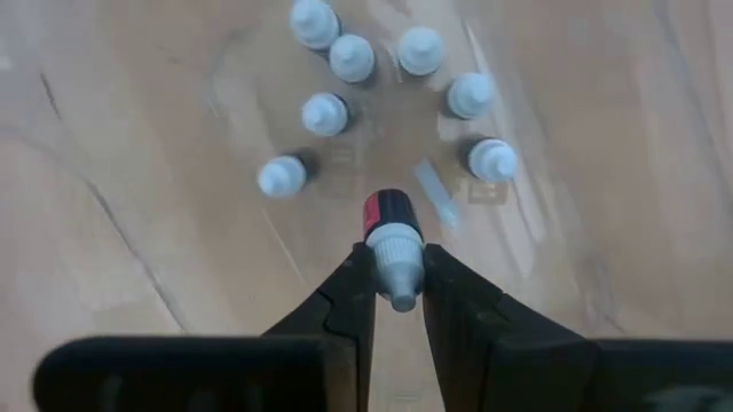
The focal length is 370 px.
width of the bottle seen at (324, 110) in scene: 20 mm.
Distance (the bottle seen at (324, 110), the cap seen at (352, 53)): 24 mm.
